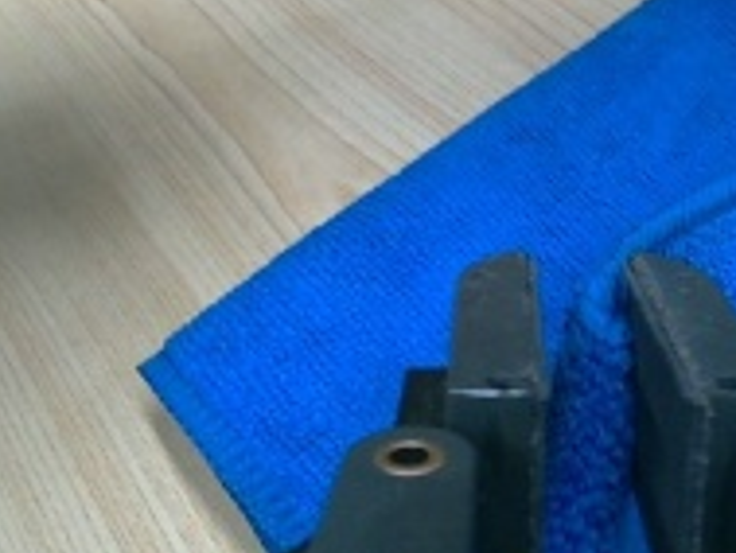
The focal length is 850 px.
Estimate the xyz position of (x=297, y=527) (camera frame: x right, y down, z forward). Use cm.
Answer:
(-1.0, 3.8, 13.3)

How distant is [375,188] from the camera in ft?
0.59

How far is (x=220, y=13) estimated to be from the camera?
24.6 cm

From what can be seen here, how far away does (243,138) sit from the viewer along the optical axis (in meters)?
0.21

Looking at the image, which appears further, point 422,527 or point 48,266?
point 48,266

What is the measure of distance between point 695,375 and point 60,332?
150 millimetres

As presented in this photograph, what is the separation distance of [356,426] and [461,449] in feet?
0.25

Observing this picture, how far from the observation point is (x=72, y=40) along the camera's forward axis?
9.91 inches

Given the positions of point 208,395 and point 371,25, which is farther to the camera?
point 371,25

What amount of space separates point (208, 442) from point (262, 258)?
0.05 m

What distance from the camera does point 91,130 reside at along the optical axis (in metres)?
0.23

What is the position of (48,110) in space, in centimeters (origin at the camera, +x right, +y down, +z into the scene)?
(-8.2, -4.3, 23.6)

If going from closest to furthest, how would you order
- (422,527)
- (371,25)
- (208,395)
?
(422,527), (208,395), (371,25)

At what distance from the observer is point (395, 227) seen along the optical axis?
0.570 ft

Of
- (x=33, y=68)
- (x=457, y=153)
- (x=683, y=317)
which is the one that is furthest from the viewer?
(x=33, y=68)

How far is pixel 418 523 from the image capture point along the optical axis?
0.203ft

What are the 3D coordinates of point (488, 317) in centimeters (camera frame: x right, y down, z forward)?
(1.3, 0.4, 9.0)

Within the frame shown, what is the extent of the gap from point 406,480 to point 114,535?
0.11 m

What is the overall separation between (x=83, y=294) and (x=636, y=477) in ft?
0.46

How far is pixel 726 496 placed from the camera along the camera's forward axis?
0.07 meters

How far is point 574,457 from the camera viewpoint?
0.306ft

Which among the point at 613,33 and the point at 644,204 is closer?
the point at 644,204

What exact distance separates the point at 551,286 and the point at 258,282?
0.186 feet
